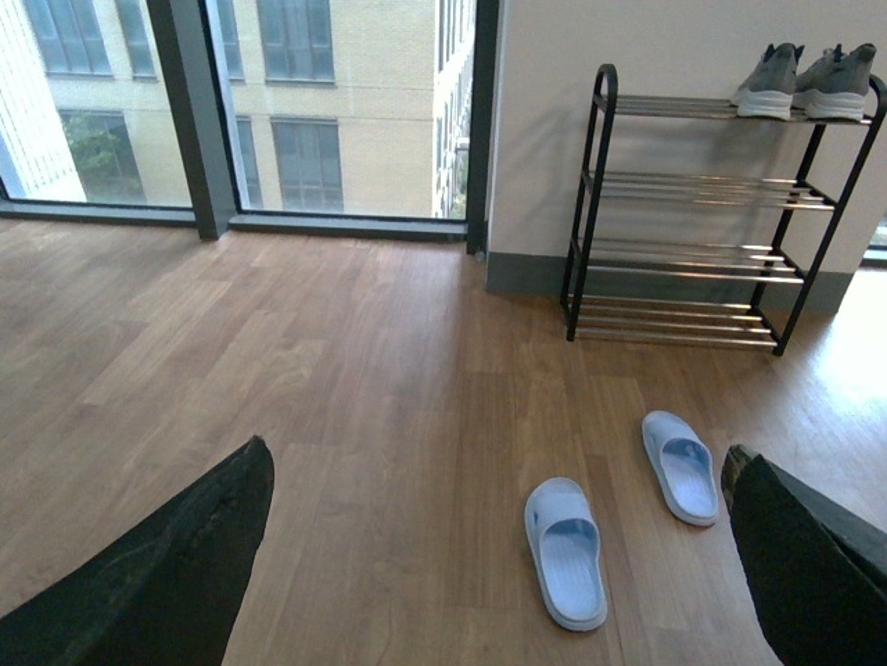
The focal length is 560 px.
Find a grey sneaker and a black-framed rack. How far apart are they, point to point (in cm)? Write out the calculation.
Grey sneaker: pixel (765, 93), depth ≈ 91.6 cm
Black-framed rack: pixel (735, 325), depth ≈ 119.7 cm
Difference across the image ≈ 39.1 cm
Depth difference = 119.7 - 91.6 = 28.1 cm
Straight-line distance = √(difference across the image² + depth difference²) = √(39.1² + 28.1²) = 48.1 cm
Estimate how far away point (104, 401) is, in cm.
96.5
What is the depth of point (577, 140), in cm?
112.1
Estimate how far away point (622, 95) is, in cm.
106.5
